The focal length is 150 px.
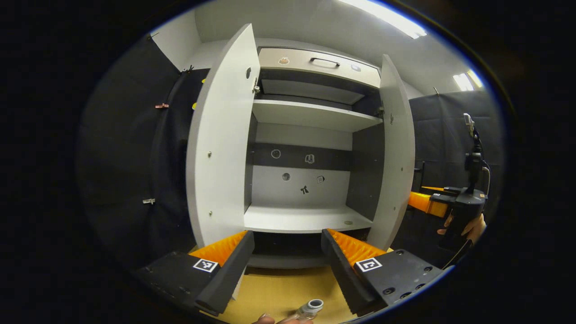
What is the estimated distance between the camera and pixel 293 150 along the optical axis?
69.6cm

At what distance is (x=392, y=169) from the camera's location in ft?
1.256

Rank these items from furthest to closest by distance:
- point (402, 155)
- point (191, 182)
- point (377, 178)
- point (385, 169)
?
1. point (377, 178)
2. point (385, 169)
3. point (402, 155)
4. point (191, 182)

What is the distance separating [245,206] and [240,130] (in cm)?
34.3

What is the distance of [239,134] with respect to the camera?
0.327 metres

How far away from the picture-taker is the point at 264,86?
22.97 inches

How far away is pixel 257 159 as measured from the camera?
688mm

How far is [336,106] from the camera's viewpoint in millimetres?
700

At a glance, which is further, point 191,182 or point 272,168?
point 272,168

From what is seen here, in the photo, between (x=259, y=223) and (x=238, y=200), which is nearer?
(x=238, y=200)

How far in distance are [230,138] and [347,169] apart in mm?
627

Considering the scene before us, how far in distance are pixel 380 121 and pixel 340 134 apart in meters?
0.265

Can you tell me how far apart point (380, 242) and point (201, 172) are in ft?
1.846

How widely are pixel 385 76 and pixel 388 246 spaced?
69.7 centimetres

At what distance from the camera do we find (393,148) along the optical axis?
1.268 ft

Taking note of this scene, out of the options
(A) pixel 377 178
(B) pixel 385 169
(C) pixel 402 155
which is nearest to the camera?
(C) pixel 402 155

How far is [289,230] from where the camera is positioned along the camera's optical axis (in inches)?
16.78

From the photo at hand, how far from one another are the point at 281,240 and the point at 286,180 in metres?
0.352

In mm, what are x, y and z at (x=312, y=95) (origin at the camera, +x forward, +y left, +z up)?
(647, -129, 400)

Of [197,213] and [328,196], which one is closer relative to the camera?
[197,213]

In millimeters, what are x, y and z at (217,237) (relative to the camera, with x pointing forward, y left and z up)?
(201, 123, -145)

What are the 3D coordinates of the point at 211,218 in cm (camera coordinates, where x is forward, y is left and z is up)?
(19.2, 12.0, -9.7)

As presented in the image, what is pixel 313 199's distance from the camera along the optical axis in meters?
0.712
